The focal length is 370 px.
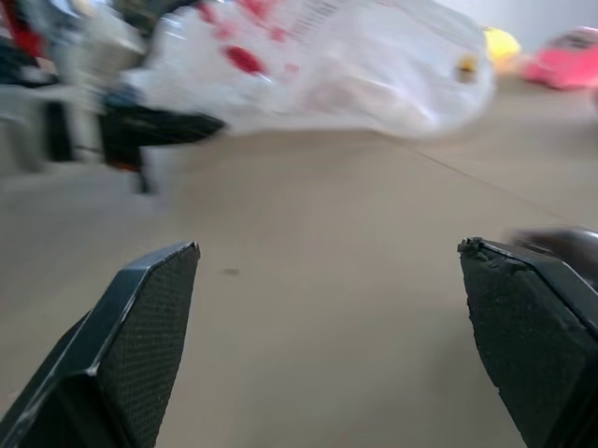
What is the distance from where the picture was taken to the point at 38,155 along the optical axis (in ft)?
0.85

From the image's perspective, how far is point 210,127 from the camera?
0.28 m

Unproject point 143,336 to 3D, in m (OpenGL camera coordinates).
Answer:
(-0.027, -0.021, -0.067)

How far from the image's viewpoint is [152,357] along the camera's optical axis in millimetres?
70

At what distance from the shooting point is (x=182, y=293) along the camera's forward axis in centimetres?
8.9

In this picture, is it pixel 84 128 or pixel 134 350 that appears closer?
pixel 134 350

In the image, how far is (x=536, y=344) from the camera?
0.217ft

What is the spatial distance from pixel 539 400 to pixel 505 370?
0.035ft

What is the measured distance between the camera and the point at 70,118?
25.1 cm

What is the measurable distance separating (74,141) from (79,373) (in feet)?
0.82

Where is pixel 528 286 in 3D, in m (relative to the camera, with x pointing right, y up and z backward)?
(0.044, -0.012, -0.069)

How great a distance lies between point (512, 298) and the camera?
0.242 feet

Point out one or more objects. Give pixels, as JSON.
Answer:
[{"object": "plastic bag", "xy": [346, 65]}]

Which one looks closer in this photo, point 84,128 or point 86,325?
point 86,325

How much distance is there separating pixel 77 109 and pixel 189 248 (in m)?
0.21

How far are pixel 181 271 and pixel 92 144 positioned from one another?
0.725 ft

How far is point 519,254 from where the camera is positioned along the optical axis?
0.253 ft

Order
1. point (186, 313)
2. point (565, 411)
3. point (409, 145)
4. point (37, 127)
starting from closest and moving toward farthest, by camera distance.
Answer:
point (565, 411) → point (186, 313) → point (37, 127) → point (409, 145)
